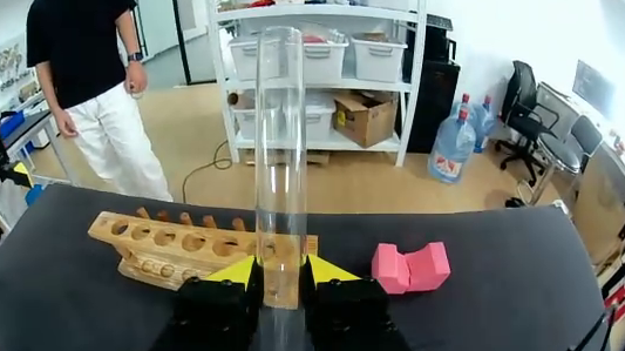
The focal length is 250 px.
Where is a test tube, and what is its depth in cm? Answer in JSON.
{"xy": [282, 137], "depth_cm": 10.5}
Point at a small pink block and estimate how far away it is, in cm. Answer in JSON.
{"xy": [427, 263], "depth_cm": 21.6}
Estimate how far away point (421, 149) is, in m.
1.65
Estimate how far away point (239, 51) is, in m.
1.23
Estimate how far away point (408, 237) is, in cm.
28.4
